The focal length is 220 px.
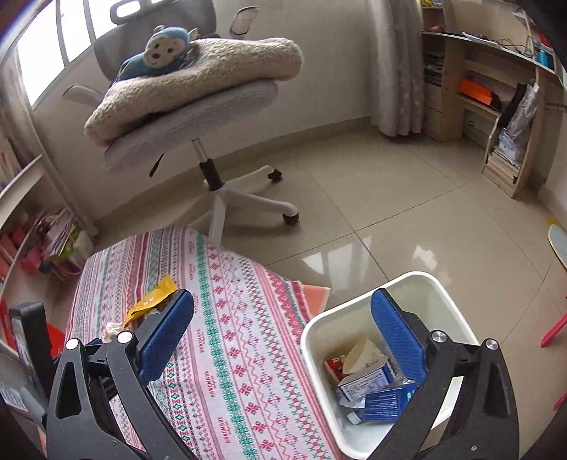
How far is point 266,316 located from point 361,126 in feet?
4.400

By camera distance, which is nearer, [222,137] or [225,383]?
[225,383]

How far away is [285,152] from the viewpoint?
1.216 meters

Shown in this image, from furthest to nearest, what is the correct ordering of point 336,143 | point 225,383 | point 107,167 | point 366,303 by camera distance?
point 336,143 > point 107,167 > point 366,303 > point 225,383

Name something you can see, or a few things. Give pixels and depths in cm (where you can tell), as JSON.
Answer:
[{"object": "yellow wrapper", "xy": [152, 301], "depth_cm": 34.6}, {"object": "white bin", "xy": [358, 439]}, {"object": "folded blanket", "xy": [198, 81], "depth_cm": 34.3}, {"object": "blue monkey toy", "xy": [160, 50]}, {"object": "white swivel chair", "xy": [220, 198], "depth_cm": 76.5}]

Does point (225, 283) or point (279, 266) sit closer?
point (225, 283)

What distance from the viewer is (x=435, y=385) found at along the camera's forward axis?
0.132 ft

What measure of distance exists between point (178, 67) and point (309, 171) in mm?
759

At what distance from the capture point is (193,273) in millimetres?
381

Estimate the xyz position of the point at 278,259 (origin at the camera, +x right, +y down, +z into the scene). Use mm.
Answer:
(-18, 90, 701)

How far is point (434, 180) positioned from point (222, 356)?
1040 mm

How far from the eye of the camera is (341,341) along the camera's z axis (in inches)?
11.95

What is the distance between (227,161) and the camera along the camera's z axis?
3.924 ft

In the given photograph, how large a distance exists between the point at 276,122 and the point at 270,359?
1179 millimetres

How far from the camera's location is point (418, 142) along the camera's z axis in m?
1.061

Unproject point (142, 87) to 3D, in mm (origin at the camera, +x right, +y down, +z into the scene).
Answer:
(-294, -301, 308)

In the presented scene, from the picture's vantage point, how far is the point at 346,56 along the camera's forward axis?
916 millimetres

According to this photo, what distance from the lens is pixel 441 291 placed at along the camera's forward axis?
253mm
